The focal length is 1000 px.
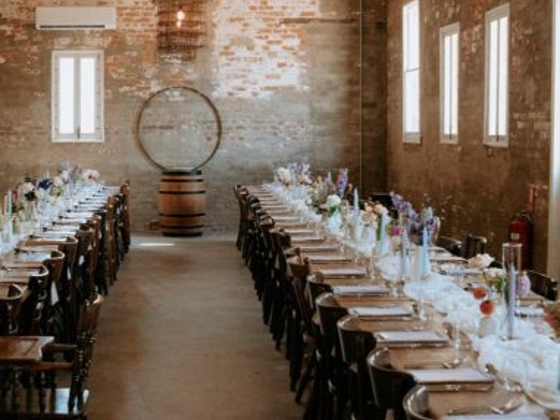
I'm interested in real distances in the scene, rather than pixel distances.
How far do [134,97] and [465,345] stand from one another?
11.9 meters

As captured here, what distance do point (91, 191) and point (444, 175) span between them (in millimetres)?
4379

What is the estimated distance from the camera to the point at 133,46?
15382 millimetres

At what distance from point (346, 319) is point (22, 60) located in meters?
12.1

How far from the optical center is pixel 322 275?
6066 millimetres

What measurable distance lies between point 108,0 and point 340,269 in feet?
33.3

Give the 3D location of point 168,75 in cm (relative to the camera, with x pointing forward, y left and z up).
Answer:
(1542, 175, 209)

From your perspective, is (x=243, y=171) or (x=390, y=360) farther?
(x=243, y=171)

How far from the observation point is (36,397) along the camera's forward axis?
5.57m

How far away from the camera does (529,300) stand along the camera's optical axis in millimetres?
5189

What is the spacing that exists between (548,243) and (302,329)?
395 cm

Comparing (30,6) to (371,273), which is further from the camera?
(30,6)

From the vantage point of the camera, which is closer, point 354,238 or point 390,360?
point 390,360

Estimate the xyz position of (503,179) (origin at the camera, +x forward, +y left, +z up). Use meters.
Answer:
(10.49, -2.24, 0.31)

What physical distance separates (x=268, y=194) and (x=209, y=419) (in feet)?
23.4

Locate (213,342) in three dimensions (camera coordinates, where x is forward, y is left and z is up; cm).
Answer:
(756, 51, -101)

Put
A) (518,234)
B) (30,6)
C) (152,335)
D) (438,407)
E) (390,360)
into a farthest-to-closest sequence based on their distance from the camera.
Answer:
1. (30,6)
2. (518,234)
3. (152,335)
4. (390,360)
5. (438,407)

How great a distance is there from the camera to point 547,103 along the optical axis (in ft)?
30.3

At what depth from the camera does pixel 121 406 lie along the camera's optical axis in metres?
5.76

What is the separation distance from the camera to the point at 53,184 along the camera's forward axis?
34.5 ft

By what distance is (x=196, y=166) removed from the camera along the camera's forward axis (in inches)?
612

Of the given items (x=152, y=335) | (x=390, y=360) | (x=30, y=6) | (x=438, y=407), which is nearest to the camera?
(x=438, y=407)

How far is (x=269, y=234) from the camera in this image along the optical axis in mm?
8239
